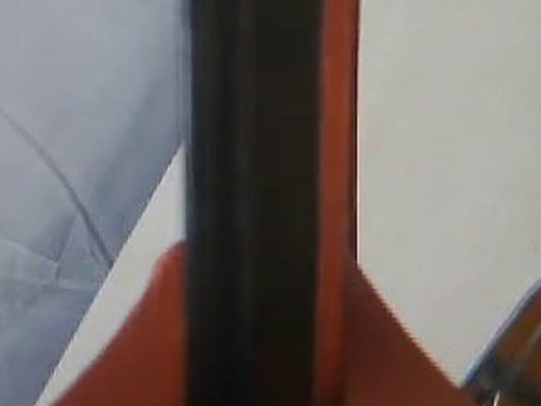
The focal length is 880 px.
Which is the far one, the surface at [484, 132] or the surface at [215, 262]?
The surface at [484, 132].
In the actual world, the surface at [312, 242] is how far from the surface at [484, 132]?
403 mm.
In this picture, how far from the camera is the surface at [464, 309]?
433 mm.
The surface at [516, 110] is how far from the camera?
459 mm.
